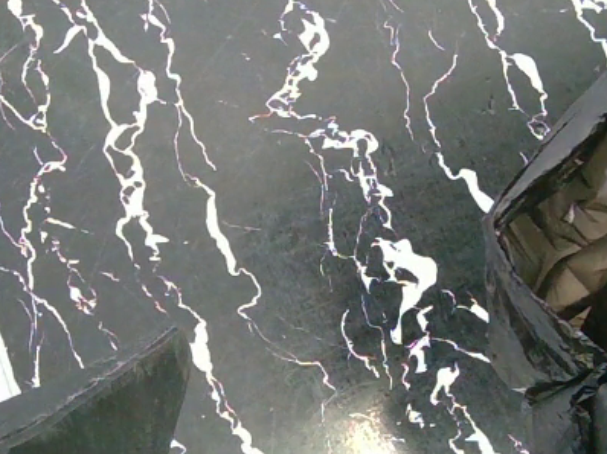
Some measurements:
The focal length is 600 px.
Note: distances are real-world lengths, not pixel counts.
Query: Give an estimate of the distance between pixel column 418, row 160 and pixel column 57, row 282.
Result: 225 millimeters.
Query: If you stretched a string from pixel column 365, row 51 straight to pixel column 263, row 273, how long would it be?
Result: 142 millimeters.
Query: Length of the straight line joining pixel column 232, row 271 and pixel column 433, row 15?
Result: 188 millimeters.
